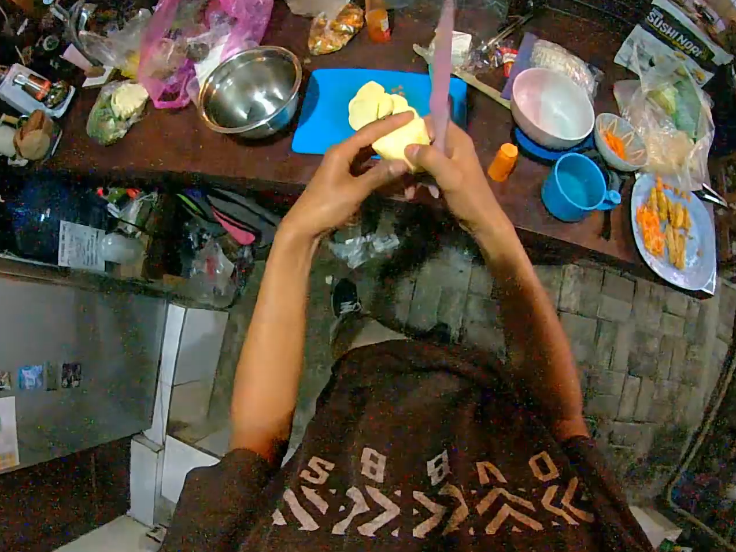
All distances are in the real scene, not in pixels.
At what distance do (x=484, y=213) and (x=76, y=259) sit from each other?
1260 mm

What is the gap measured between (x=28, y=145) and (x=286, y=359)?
1169 mm

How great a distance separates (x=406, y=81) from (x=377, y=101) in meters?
0.111

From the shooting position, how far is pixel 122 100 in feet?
2.013

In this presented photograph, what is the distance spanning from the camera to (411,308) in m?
1.462

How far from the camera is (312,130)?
590 mm

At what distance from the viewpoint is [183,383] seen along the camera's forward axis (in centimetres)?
118.7

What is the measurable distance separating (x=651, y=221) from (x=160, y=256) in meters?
1.489

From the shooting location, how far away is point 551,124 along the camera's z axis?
0.532 metres

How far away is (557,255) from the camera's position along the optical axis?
1528 mm

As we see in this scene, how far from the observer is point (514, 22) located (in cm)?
56.0

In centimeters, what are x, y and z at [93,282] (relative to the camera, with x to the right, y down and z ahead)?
(-96.6, 1.3, 98.3)

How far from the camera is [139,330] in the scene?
1.094 metres

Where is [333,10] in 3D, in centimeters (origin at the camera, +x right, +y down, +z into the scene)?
(-5.5, -53.6, 56.8)

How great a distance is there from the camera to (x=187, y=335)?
1224mm

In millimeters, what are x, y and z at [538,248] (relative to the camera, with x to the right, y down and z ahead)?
(786, -133, 1506)
